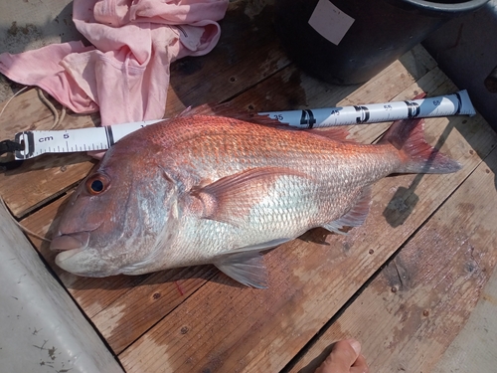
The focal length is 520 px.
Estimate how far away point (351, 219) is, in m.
0.796
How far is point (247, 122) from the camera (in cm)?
72.4
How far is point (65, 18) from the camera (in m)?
0.841
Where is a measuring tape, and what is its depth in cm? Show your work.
Pixel: (284, 117)
Edge pixels: (18, 141), (471, 105)
Apparent size = sqrt((471 - 18)**2 + (141 - 105)**2) = 454 px
Actual size ~ 72.0 cm
Distance from the camera = focal length * actual size / apparent size = 520 * 72.0 / 454 = 82.5 cm
